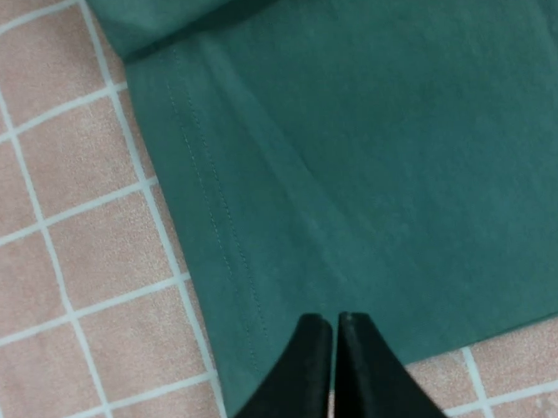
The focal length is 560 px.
3D distance between point column 2, row 333 and point column 368, row 116 (cm)	17.4
more remote of point column 398, row 349 and point column 2, row 331	point column 2, row 331
point column 396, row 234 camera depth (cm)	20.0
camera depth of point column 2, row 333 (cm)	24.3
depth reading for point column 225, row 335 (cm)	21.4
point column 240, row 295 camera distance (cm)	21.3
measured depth of point column 368, row 116 (cm)	20.1
